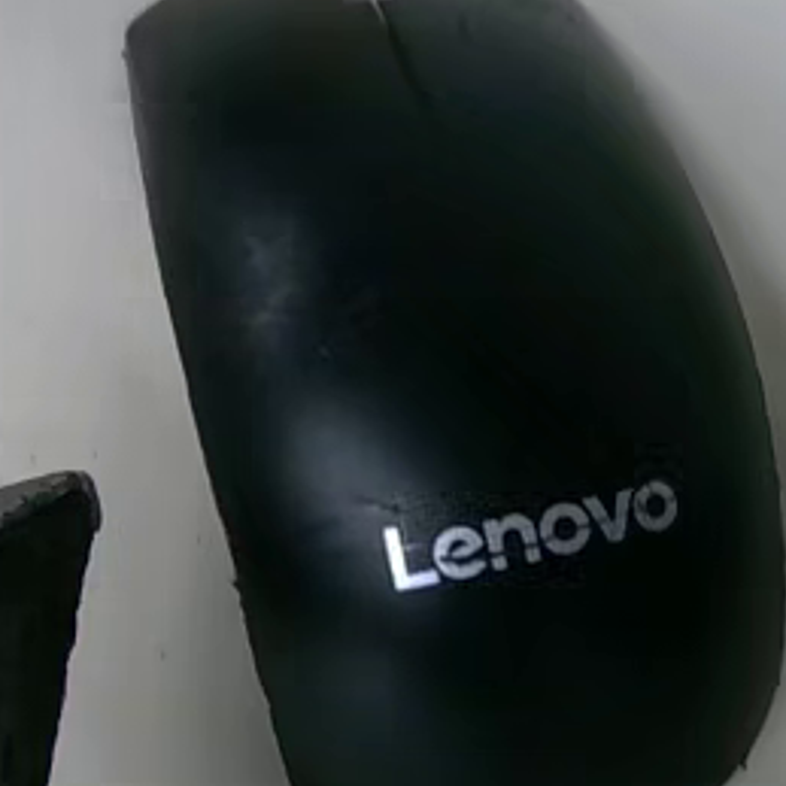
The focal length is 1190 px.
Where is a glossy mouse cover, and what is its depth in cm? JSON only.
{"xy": [474, 389], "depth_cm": 10.8}
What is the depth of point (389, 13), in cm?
13.6
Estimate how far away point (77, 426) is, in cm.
13.0
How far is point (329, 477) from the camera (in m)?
0.108
